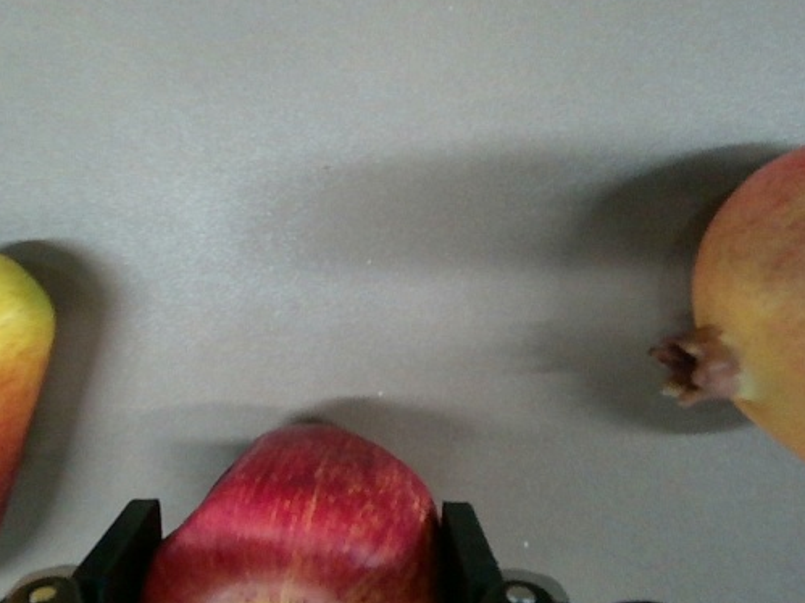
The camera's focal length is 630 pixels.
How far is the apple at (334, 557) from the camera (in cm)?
13.2
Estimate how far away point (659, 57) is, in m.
0.158
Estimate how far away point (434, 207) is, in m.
0.170
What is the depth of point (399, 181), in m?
0.170
